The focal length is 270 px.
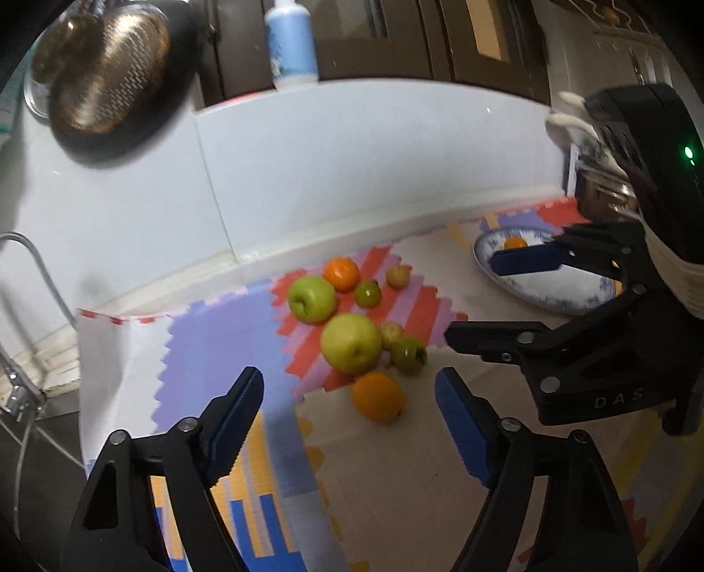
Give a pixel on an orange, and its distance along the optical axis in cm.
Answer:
(379, 397), 17.0 cm

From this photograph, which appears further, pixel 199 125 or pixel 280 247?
pixel 280 247

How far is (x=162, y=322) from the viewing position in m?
0.307

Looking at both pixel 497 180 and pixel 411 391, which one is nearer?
pixel 411 391

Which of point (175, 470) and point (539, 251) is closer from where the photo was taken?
point (175, 470)

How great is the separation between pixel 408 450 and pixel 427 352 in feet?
0.302

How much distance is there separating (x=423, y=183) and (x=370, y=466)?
1.206 feet

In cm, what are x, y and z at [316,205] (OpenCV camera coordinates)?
(-4.3, -12.2, 33.6)

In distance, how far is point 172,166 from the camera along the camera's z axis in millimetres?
241

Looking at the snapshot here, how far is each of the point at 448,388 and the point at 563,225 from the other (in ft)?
1.732

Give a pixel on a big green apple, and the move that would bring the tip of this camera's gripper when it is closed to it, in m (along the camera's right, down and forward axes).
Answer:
(351, 343), offset (0.002, -0.002, 0.068)

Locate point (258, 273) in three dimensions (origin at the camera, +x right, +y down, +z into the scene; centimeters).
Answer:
(-11.9, -3.3, 34.2)

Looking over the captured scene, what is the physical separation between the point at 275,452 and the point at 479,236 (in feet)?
1.224

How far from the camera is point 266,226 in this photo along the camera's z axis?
0.329 m

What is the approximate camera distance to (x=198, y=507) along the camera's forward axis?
40 mm

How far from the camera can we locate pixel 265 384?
0.730ft

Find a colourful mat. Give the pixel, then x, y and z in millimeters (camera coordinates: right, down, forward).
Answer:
(211, 343), at (-154, 50, 274)

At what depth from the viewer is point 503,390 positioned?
179 mm

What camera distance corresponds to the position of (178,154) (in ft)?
0.775

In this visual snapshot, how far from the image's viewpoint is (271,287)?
340 mm
